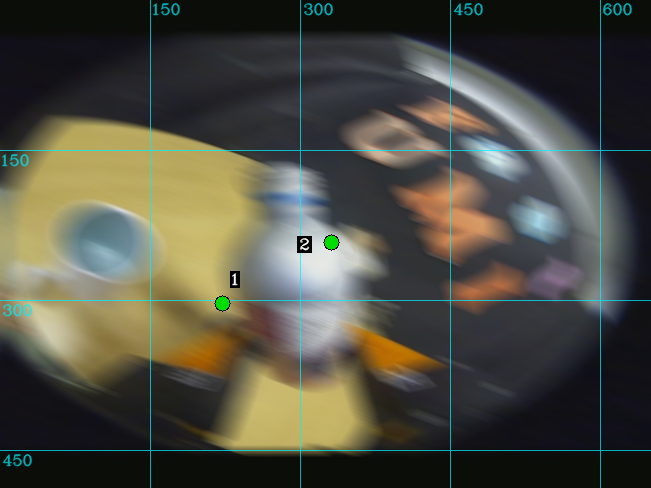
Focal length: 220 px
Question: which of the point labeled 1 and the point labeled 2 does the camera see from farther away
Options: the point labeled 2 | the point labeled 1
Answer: the point labeled 1

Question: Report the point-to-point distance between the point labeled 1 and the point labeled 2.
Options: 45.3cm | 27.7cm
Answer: 27.7cm

